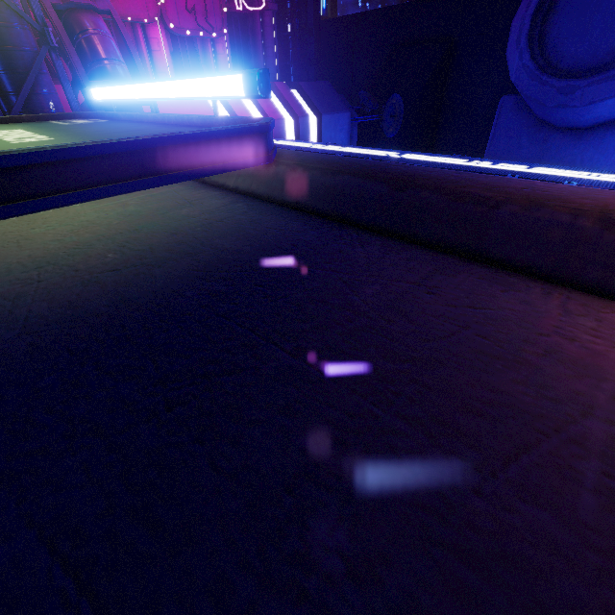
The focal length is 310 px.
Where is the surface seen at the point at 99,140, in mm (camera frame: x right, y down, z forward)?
(-1629, -1306, 2408)

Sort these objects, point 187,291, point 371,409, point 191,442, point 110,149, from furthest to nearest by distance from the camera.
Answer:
point 110,149 → point 187,291 → point 371,409 → point 191,442

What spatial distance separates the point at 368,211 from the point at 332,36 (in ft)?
220

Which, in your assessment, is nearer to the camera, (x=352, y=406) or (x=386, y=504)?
(x=386, y=504)

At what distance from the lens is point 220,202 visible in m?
3.72

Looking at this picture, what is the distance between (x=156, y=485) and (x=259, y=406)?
44 centimetres

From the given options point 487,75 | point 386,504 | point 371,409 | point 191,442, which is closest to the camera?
point 386,504

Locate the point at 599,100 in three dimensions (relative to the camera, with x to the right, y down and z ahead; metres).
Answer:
(10.77, -7.65, 11.36)

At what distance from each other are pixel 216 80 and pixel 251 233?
280 cm

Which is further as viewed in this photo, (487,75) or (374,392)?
(487,75)

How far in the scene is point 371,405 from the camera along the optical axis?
50.2 inches

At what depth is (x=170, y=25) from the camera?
1845 centimetres

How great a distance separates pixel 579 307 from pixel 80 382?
8.82 ft

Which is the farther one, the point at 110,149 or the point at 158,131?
the point at 158,131

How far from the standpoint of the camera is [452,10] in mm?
40281

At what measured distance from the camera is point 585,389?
1.31 m

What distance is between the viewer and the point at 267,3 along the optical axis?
22891mm

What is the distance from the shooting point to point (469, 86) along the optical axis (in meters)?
42.0

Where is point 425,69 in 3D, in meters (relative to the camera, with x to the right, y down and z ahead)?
(15.72, -31.76, 41.06)

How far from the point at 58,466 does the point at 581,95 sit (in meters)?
17.4

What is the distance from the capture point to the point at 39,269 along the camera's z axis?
2393 millimetres

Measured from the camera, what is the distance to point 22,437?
120 centimetres

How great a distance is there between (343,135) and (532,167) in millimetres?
22408
